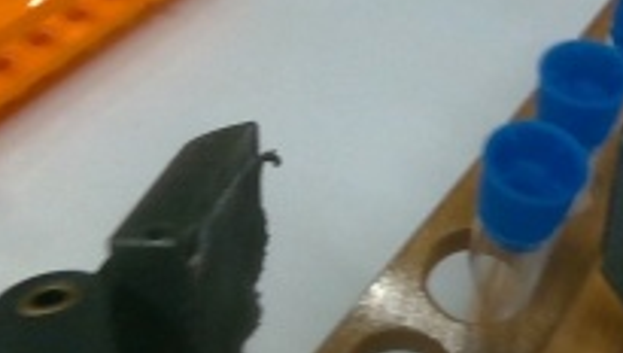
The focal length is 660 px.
does point [196, 62] sit further than 10 centimetres away from the lens
Yes or no? Yes
i need the depth for point [390, 101]
Answer in a sentence. It's roughly 29.2 centimetres from the lens.
Find the difference in distance from the camera, point [147, 19] versus point [10, 74]. Tell me briefly. Around 5.0 centimetres, I think.
Range to point [417, 135]? Answer in a sentence. I'd say 27.7 centimetres.
Which of point [396, 296] or point [581, 10] is the shorter distance from the camera? Answer in a sentence. The closer one is point [396, 296].
How far apart are point [417, 135] and point [390, 101] in real space, point to point? Tell me briefly. 2.4 centimetres
Point [396, 296] is how far from point [581, 10]? Tell me briefly. ~24.2 centimetres
